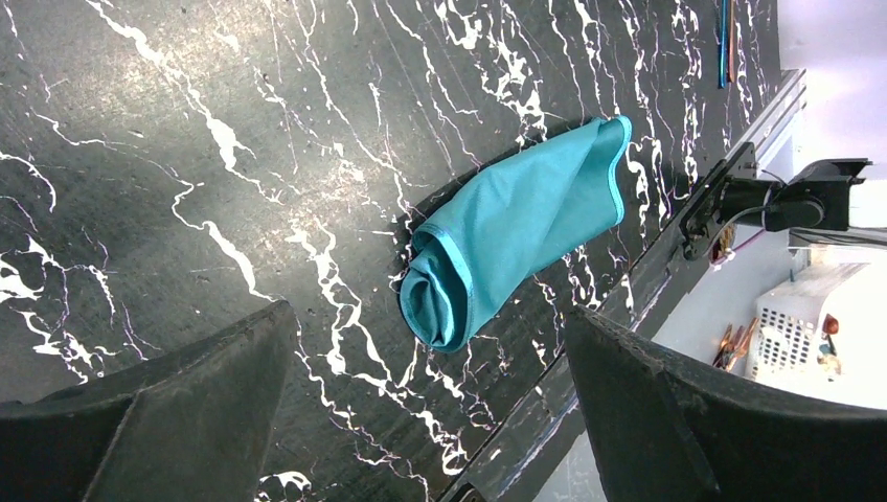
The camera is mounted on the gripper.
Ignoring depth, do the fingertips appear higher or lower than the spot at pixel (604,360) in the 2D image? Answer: Higher.
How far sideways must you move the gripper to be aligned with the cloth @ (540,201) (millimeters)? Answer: Right by 89 mm.
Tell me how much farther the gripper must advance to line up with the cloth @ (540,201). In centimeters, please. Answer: 19.1 cm.
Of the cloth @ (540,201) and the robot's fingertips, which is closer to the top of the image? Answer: The cloth @ (540,201).
